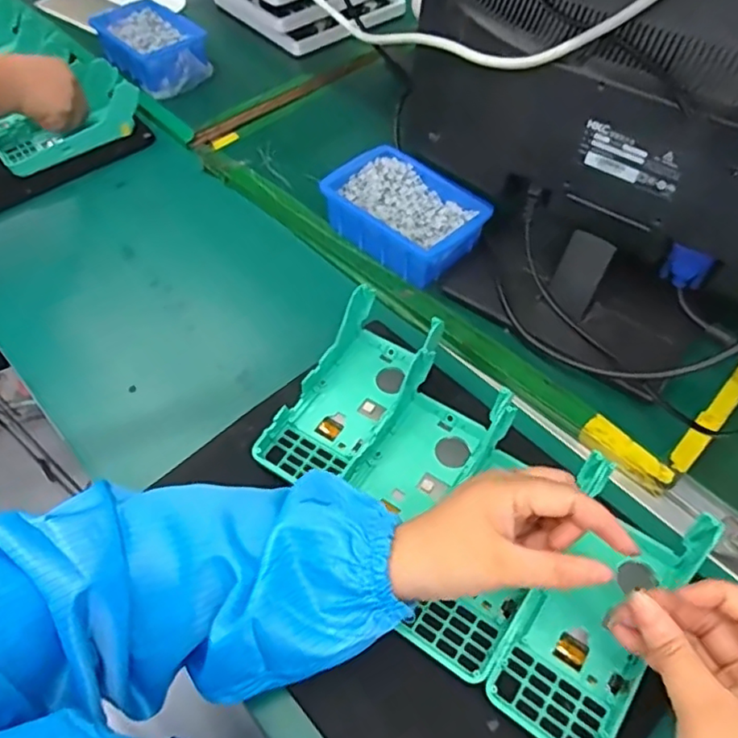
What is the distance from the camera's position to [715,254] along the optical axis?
442 mm

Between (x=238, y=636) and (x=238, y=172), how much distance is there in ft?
1.672

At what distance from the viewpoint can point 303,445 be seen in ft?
1.532

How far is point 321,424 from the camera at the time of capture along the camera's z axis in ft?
1.564

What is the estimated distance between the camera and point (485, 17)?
46.1cm

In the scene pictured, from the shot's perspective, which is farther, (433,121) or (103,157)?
(103,157)

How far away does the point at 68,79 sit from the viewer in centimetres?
66.0

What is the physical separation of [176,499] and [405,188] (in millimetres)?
370

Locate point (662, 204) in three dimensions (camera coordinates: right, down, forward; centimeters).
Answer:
(21.6, -12.1, 43.4)

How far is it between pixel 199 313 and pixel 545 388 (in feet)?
1.746

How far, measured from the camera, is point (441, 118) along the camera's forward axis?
1.733 ft

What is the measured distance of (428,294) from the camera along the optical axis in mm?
555

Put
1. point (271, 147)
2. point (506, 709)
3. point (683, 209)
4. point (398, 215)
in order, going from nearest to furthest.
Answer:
point (506, 709)
point (683, 209)
point (398, 215)
point (271, 147)

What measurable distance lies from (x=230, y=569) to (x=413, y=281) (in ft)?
1.023

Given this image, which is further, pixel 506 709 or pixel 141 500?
pixel 141 500

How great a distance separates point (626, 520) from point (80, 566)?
353 millimetres

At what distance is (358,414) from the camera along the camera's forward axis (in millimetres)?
480

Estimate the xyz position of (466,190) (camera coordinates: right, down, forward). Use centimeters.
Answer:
(9.2, -17.0, 56.2)

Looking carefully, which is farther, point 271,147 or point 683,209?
point 271,147

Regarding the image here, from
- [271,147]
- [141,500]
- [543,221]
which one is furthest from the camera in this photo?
[271,147]

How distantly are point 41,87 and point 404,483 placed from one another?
562 mm

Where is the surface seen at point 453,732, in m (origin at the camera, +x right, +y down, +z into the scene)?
(0.051, 0.220, 0.356)

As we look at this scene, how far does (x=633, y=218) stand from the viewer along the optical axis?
454 millimetres
